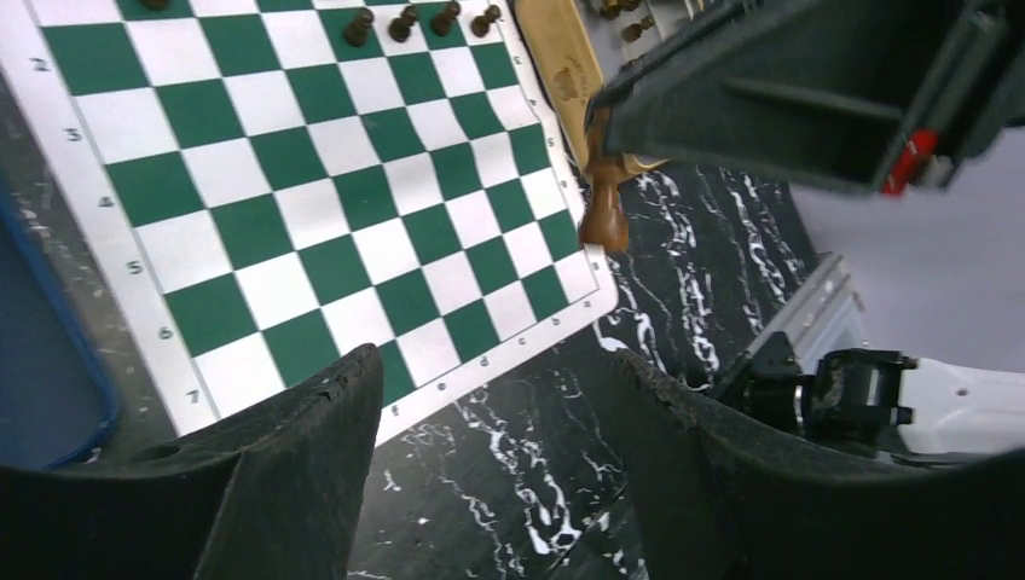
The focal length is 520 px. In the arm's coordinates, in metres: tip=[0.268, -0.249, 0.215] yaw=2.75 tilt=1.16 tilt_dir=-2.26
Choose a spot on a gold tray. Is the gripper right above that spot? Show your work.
Gold tray: at (556, 61)
Spot straight below the gripper: (311, 376)
Gap right in the image ≈ 0.169 m
Gap up in the image ≈ 0.260 m
Image right, in the arm's axes = (cos(yaw), sin(yaw)) = (cos(2.75), sin(2.75)) = (-0.924, 0.382)
Image up, in the arm's axes = (-sin(yaw), cos(yaw)) = (-0.382, -0.924)
Move = gap right × image right + gap up × image up = 0.169 × (-0.924, 0.382) + 0.260 × (-0.382, -0.924) = (-0.255, -0.176) m
Target = tip + move = (0.268, -0.249) + (-0.255, -0.176) = (0.013, -0.425) m
Length of the move = √((-0.255)² + (-0.176)²) = 0.310 m
Lined up (within 0.02 m)? 0.310 ≥ 0.02, so no
